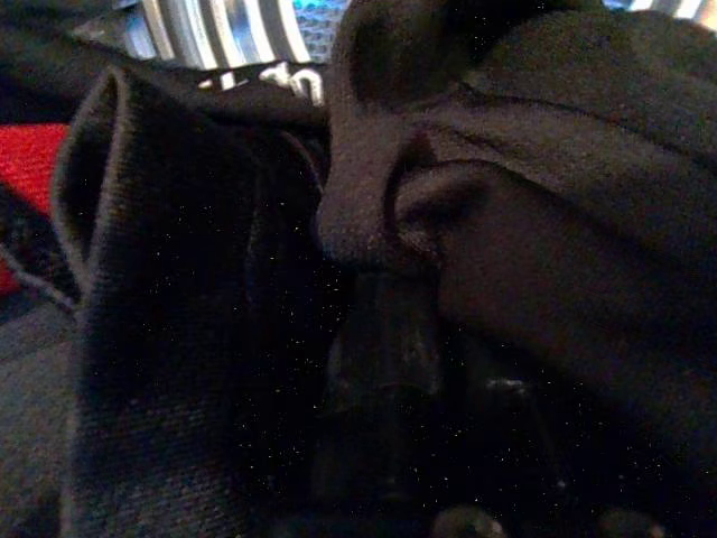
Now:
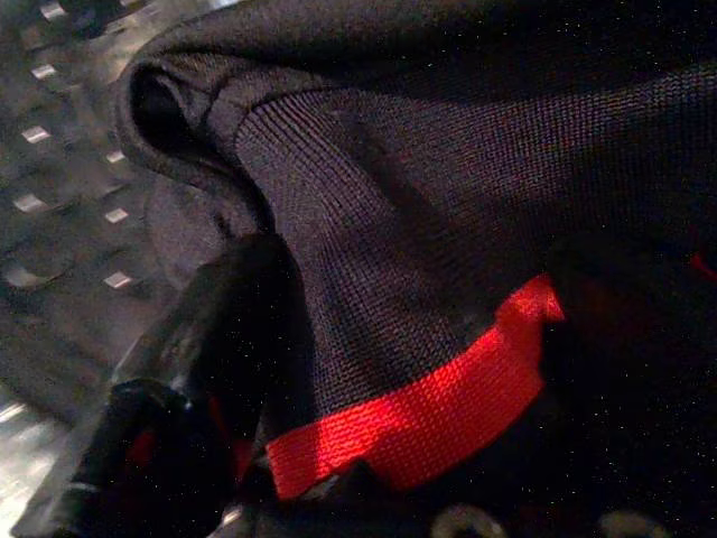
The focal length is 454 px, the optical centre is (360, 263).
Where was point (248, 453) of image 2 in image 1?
on the gripper
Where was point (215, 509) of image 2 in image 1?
on the gripper
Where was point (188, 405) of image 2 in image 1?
on the gripper
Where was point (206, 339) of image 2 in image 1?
on the gripper
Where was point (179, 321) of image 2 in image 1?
on the gripper
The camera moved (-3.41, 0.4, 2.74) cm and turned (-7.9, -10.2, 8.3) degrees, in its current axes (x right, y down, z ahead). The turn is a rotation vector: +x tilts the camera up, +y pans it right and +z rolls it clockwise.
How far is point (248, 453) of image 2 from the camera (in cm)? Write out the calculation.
Match in image 1: it moves with the camera, so can't triangulate
Depth by eye ≈ 7.4 cm
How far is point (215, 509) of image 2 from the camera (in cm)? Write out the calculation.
Match in image 1: it moves with the camera, so can't triangulate
Depth by eye ≈ 6.3 cm
